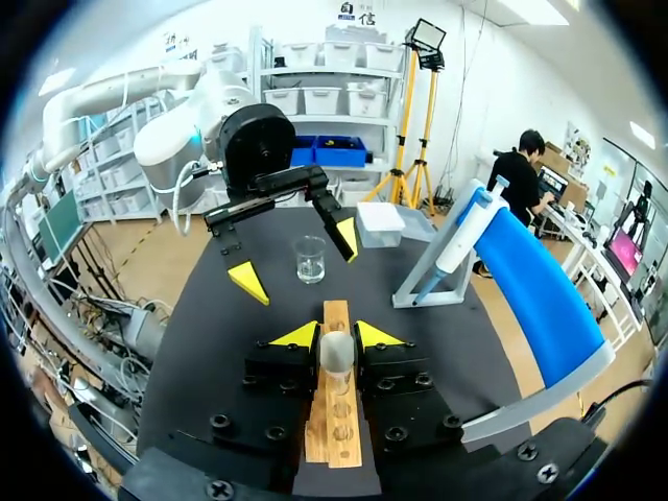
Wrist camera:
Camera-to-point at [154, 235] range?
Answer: That's 1.80 meters.
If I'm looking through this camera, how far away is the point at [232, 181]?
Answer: Close to 0.19 meters.
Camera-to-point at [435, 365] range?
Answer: 0.31 meters or so.
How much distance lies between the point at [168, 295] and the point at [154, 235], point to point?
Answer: Roughly 1.05 meters.
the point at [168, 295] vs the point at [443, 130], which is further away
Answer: the point at [443, 130]
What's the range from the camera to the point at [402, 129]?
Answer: Maybe 1.52 meters.
